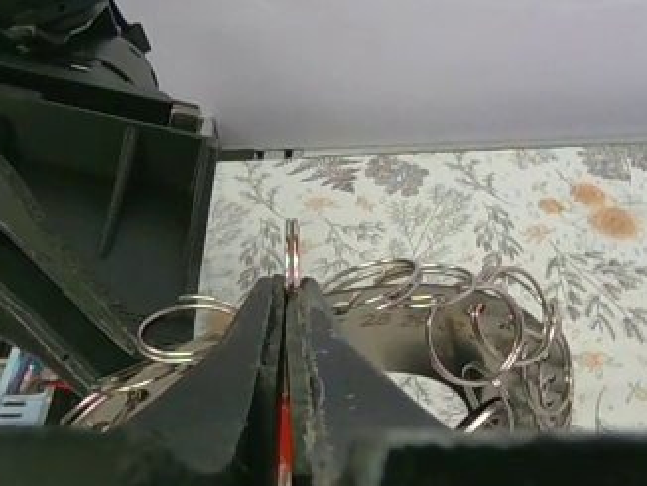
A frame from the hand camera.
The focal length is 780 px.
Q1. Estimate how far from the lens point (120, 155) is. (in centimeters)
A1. 21.0 centimeters

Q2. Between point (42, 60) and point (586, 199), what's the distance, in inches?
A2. 21.6 inches

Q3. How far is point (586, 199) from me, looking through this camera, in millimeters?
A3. 702 millimeters

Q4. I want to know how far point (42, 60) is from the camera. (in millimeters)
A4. 264 millimeters

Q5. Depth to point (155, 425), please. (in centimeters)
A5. 7.9 centimeters

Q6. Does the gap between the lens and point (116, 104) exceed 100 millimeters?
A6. yep

